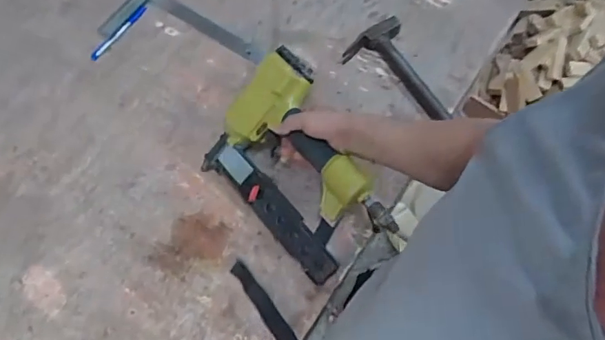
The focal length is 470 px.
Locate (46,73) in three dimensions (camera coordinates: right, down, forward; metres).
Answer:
(-0.464, -0.174, 0.854)

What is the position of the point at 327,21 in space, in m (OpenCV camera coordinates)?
(0.047, -0.277, 0.879)

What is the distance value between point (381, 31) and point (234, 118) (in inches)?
12.49

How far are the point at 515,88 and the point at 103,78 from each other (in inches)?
44.98

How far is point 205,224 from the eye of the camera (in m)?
0.763

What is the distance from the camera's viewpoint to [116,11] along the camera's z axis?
909 millimetres

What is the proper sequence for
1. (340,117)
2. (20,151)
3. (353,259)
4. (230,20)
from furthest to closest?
(230,20) > (20,151) > (353,259) > (340,117)

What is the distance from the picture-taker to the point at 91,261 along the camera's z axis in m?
0.748

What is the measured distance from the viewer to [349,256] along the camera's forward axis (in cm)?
74.5

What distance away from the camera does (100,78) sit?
33.44 inches

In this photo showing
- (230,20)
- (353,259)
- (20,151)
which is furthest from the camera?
(230,20)

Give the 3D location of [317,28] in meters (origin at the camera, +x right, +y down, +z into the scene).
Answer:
(0.028, -0.263, 0.877)

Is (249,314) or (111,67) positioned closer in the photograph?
(249,314)

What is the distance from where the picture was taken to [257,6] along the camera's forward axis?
91.0cm

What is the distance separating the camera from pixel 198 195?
30.86 inches

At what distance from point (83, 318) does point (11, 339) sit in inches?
4.35

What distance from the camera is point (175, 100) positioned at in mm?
836

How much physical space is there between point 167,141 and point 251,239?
228 mm

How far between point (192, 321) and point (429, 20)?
0.656 m

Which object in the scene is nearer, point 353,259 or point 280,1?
point 353,259

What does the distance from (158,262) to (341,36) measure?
1.659ft

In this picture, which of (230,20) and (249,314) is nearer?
(249,314)

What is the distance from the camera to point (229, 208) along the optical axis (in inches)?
30.19
